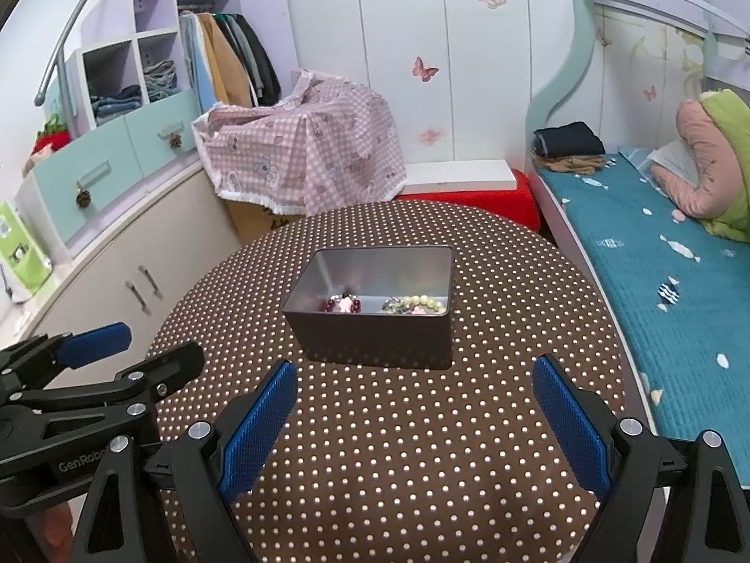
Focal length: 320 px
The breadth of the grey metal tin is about seventeen centimetres.
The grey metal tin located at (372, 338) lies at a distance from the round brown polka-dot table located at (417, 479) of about twelve centimetres.
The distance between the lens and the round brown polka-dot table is twenty centimetres.
